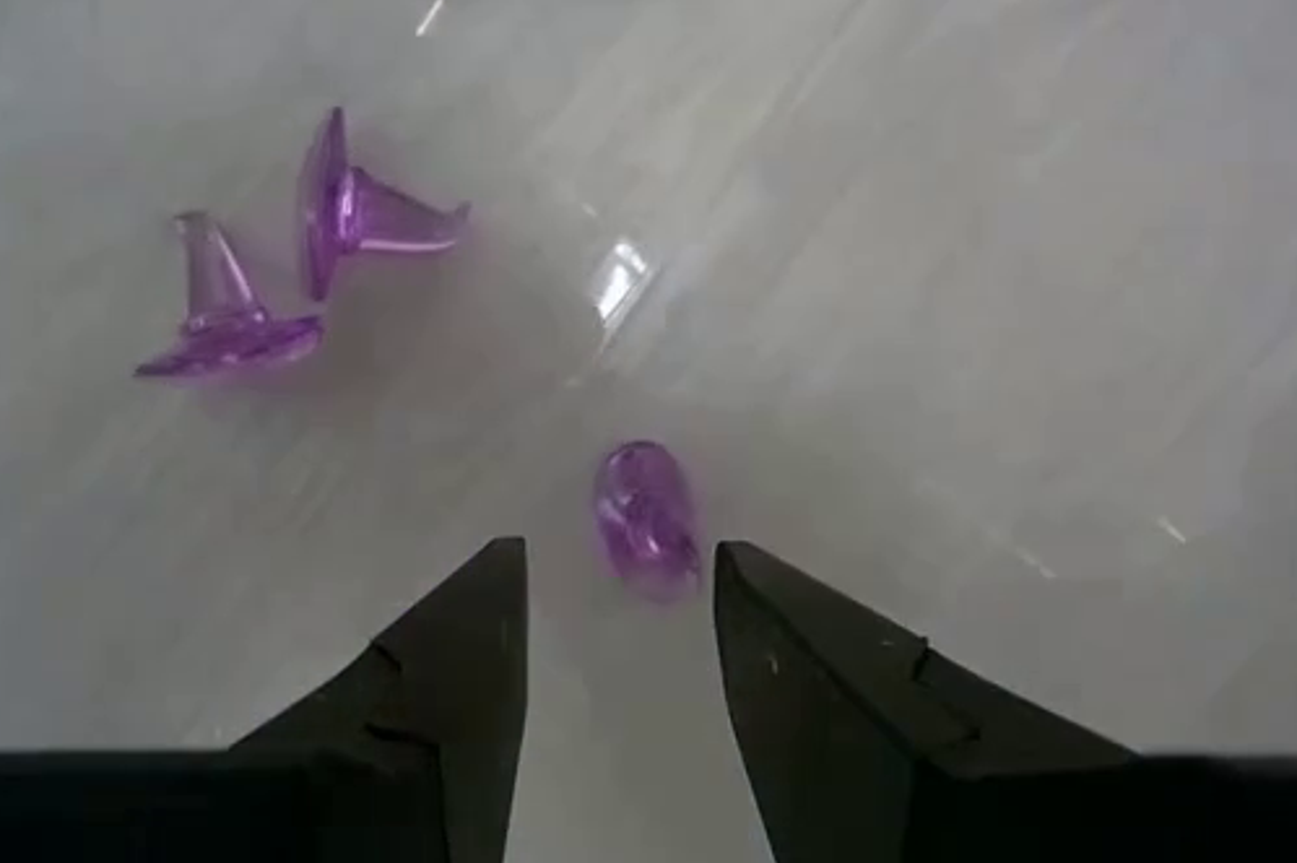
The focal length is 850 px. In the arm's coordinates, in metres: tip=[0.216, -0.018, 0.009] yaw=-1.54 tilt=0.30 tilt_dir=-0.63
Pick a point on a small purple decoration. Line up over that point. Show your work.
Small purple decoration: pixel (643, 510)
Going straight down, the gripper lands at: (593, 544)
Gap right in the picture ≈ 0.007 m
Gap up in the picture ≈ 0.005 m
Picture right, in the arm's axes = (cos(yaw), sin(yaw)) = (cos(-1.54), sin(-1.54)) = (0.031, -1.000)
Picture up, in the arm's axes = (-sin(yaw), cos(yaw)) = (1.000, 0.031)
Move = gap right × picture right + gap up × picture up = 0.007 × (0.031, -1.000) + 0.005 × (1.000, 0.031) = (0.005, -0.007) m
Goal = tip + move = (0.216, -0.018) + (0.005, -0.007) = (0.221, -0.025) m
Length of the move = √(0.005² + (-0.007)²) = 0.009 m
Lined up before moving (within 0.02 m)? 0.009 < 0.02, so yes
